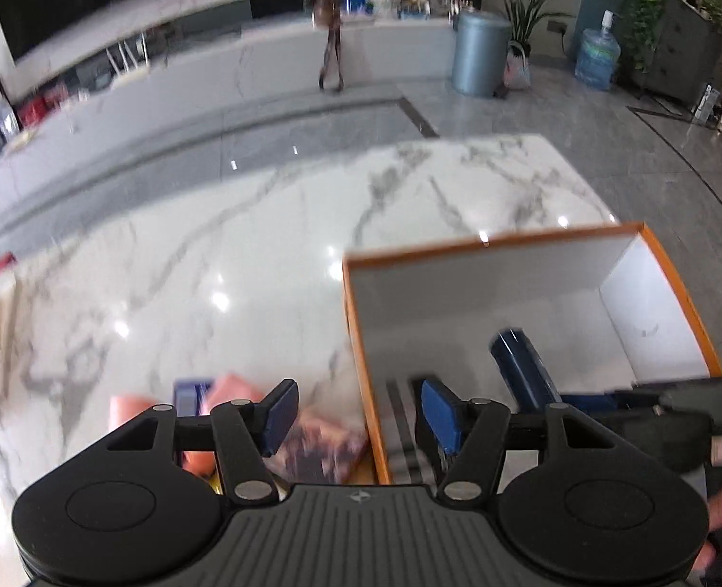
* **depth at the surface at (491,315) (millimeters):** 334
* **distance from the surface at (111,154) to the surface at (443,106) (millimeters):** 1548
* **camera depth of the surface at (111,154) (millimeters):** 1296
* **foreground pick, the surface at (313,311) vs the surface at (301,447):** surface at (301,447)
* **depth at the surface at (376,86) (millimeters):** 1449
* **the surface at (456,358) camera distance (millimeters):** 312
